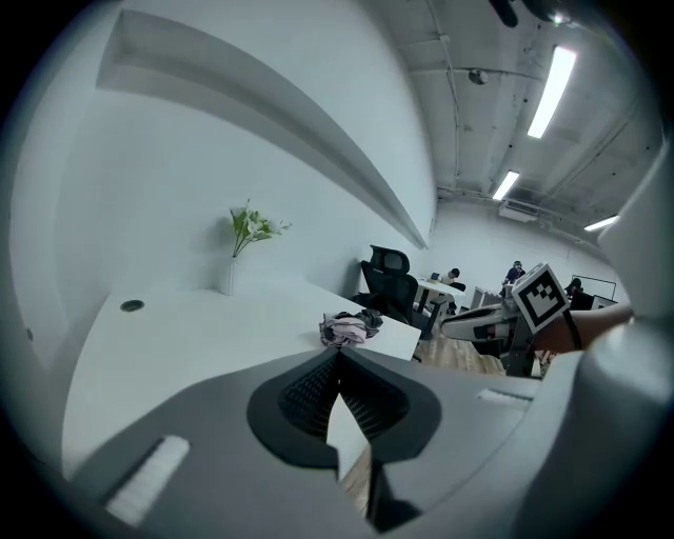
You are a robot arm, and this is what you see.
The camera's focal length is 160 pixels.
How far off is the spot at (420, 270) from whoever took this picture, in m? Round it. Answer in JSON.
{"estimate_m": 4.2}
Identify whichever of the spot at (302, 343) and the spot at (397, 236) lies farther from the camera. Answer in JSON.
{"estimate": "spot at (397, 236)"}
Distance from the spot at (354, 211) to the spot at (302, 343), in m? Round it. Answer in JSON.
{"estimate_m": 0.9}
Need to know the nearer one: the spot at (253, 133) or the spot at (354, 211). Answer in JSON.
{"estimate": "spot at (253, 133)"}
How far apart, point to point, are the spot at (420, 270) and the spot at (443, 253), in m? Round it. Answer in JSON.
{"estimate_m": 0.8}
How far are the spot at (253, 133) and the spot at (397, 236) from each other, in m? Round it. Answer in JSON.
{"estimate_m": 1.9}
